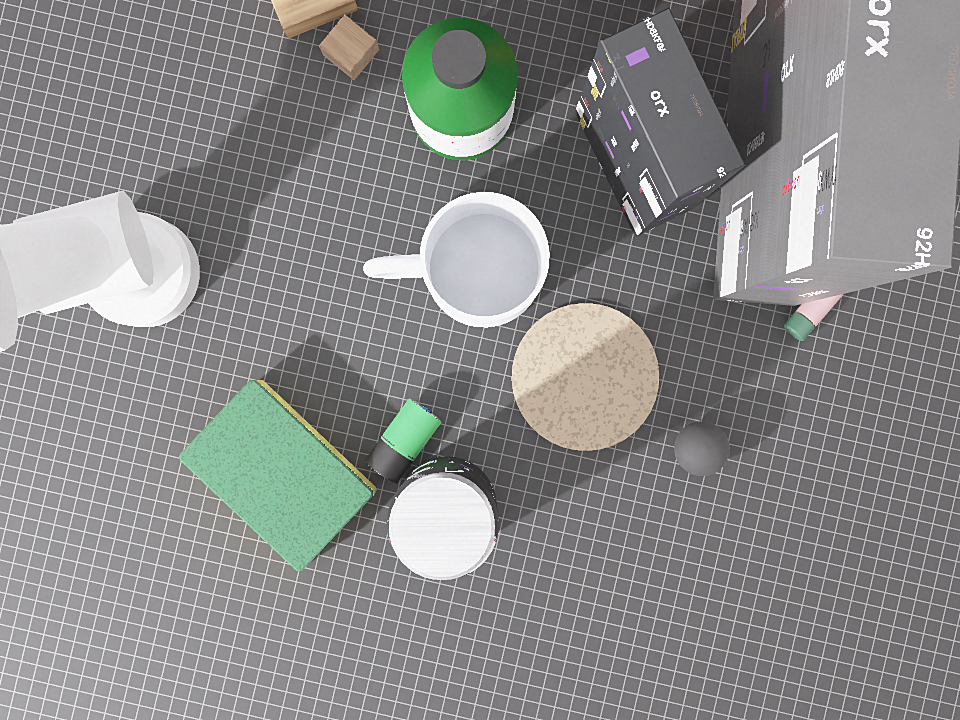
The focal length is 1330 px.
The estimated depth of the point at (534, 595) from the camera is 86.7 cm.
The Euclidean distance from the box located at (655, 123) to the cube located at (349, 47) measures 24.9 cm.
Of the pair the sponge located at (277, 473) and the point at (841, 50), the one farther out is the sponge located at (277, 473).
